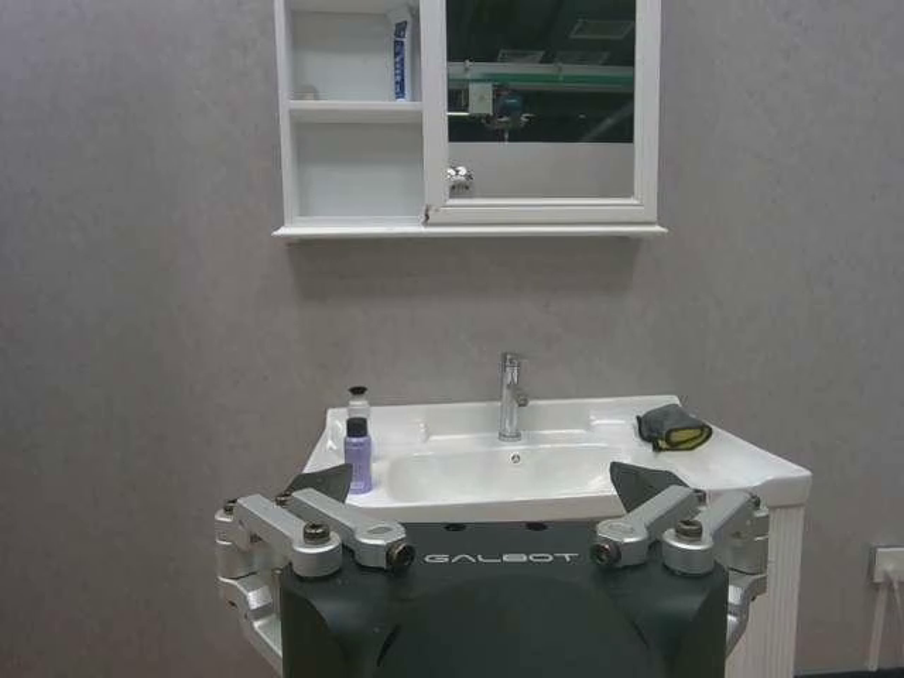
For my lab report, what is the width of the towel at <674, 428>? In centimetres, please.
14.8 cm
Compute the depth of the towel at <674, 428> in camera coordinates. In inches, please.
43.6 in
